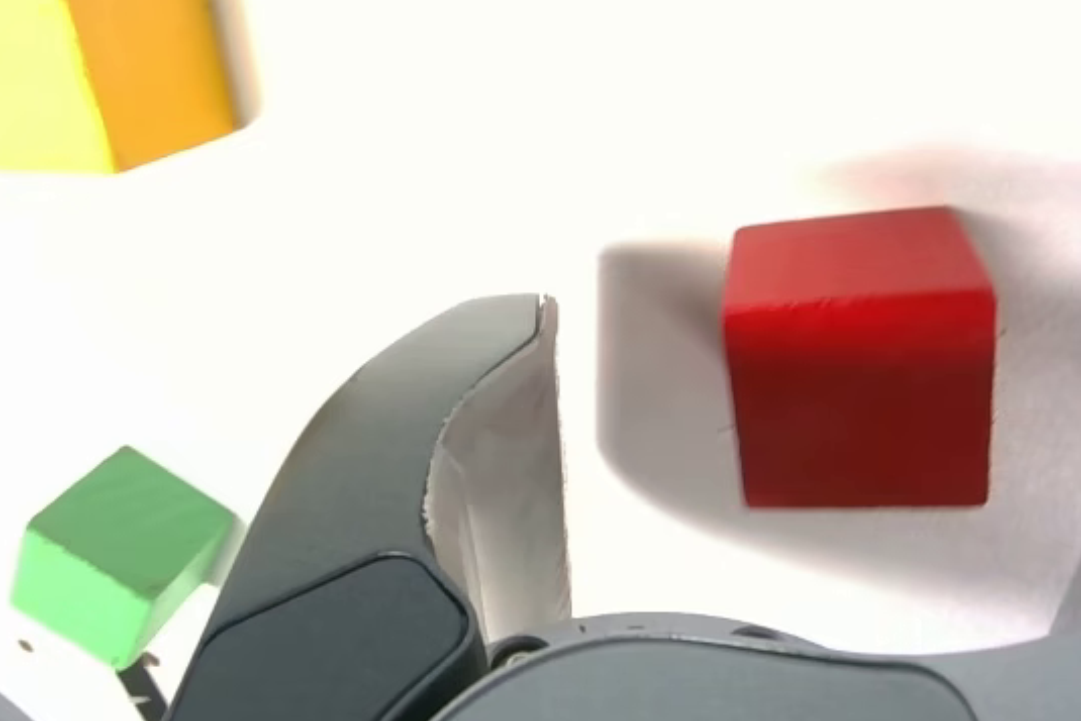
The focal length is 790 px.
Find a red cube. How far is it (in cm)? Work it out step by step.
Position in the image: (861, 382)
Edges: (726, 358), (995, 358)
Apparent span = 995 - 726 = 269 px
Actual span ≈ 3.9 cm
Depth = focal length × actual span / apparent span = 790 × 3.9 / 269 = 11.5 cm
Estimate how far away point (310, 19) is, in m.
0.160
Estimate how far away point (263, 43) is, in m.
0.165
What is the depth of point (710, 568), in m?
0.203
